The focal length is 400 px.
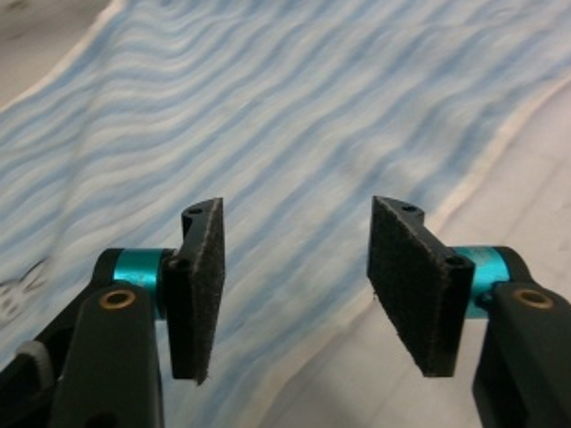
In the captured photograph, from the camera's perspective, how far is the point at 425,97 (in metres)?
0.19

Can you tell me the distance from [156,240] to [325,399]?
0.286 feet

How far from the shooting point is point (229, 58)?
0.23 meters

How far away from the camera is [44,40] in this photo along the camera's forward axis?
264 mm

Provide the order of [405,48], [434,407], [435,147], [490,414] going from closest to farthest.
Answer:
[490,414]
[434,407]
[435,147]
[405,48]

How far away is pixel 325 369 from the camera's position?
0.406ft

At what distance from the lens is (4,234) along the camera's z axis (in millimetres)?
166

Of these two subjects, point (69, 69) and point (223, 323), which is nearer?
point (223, 323)

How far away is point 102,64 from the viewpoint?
0.24 metres

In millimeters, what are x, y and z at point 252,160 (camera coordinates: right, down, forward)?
(-15, -24, 177)

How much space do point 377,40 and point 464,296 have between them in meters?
0.19

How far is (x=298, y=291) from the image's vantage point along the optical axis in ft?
0.46

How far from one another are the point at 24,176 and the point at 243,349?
14.5 centimetres

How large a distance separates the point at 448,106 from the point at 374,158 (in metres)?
0.05

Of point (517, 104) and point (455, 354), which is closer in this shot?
point (455, 354)

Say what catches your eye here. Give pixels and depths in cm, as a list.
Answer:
- rabbit (9, 301): 14.6 cm

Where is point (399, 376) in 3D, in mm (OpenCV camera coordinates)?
(34, 49, 121)

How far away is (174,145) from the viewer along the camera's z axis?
188mm
